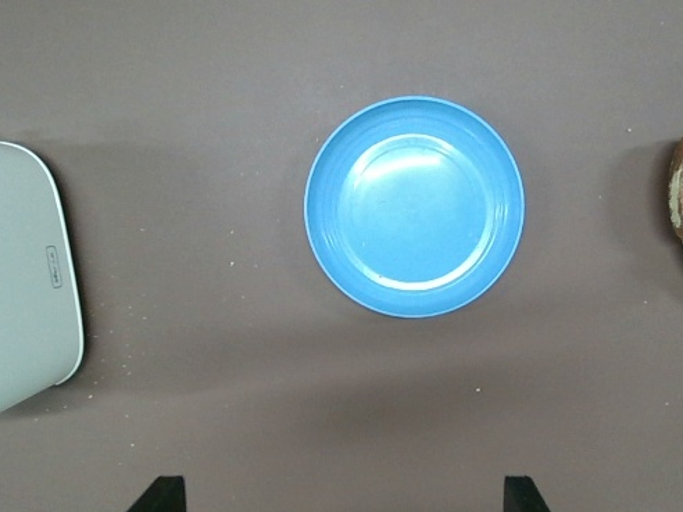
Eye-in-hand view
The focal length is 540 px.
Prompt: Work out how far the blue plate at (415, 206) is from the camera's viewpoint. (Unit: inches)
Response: I'd estimate 19.6 inches.

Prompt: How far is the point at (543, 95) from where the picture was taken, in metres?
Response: Close to 0.491 metres.

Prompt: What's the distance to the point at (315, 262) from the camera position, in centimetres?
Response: It's 52.0 centimetres away.

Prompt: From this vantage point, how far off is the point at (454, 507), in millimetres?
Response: It's 534 millimetres away.

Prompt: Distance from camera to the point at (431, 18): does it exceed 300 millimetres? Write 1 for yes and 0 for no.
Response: 1

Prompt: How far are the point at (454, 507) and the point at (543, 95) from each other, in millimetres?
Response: roughly 417 millimetres

